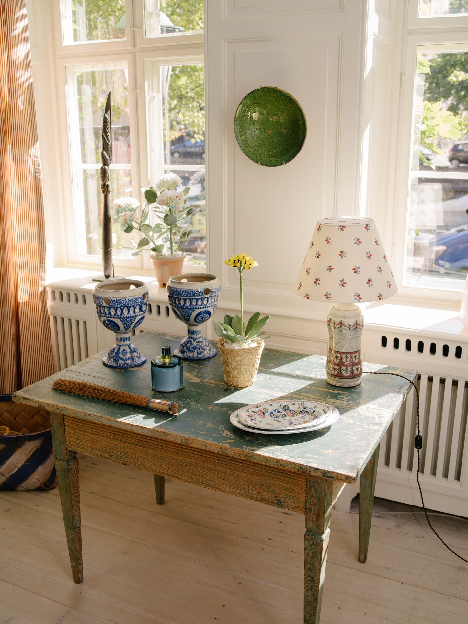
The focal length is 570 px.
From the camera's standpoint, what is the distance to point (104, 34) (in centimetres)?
284

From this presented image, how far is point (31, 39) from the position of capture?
9.37 feet

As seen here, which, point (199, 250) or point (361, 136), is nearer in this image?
point (361, 136)

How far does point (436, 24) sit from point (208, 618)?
7.43 ft

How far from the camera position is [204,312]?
198cm

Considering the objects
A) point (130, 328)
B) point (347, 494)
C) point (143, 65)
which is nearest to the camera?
point (130, 328)

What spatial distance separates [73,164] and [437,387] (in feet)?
7.10

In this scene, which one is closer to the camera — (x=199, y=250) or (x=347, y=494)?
(x=347, y=494)

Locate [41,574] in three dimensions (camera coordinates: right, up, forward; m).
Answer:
(-0.67, -0.92, 2.01)

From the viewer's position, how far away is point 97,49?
9.30ft

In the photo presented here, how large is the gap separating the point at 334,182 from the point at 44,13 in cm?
181

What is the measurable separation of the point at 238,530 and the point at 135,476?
1.99ft

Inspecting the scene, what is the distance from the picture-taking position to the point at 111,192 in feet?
9.89

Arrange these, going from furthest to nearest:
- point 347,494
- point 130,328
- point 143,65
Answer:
point 143,65 → point 347,494 → point 130,328

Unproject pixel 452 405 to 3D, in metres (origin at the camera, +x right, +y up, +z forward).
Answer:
(0.84, -0.36, 2.22)

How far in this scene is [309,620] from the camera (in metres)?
1.50

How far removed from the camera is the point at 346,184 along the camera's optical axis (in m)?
2.14

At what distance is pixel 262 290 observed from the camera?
7.79 feet

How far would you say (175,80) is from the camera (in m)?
2.76

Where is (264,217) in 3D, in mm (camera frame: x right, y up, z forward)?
(121, 382, 2309)

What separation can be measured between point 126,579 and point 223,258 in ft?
4.17

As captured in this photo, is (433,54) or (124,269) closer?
(433,54)

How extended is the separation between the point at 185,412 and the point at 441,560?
115 cm
